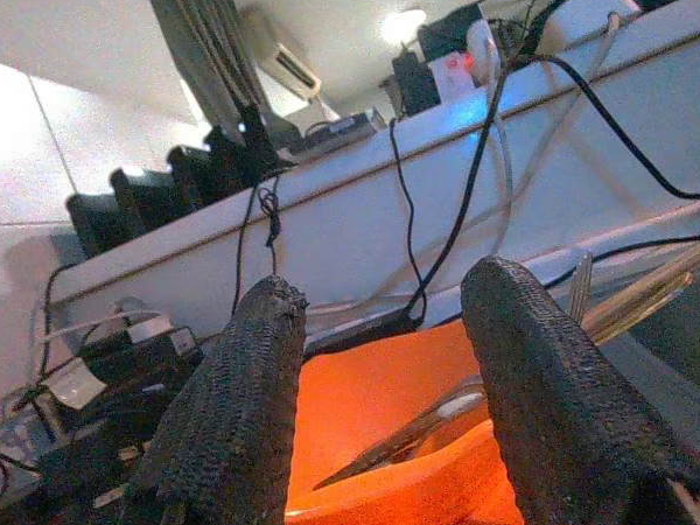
[request] For this image, determine the depth of point x=238, y=244. Report lengths in millimetres. Roughly is fine. Answer in JSON.
[reply] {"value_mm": 584}
[request] Tell me the distance from the viewpoint to point x=28, y=383. Report lengths in millimetres. Roughly is fine. Answer in JSON.
[reply] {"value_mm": 609}
[request] For this image, is point x=650, y=165 less than 200 millimeters away from the camera? Answer in JSON.
[reply] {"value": false}
[request] Which of the two, point x=179, y=160 or point x=484, y=219, is further from the camera? Answer in JSON.
[reply] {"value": "point x=179, y=160"}
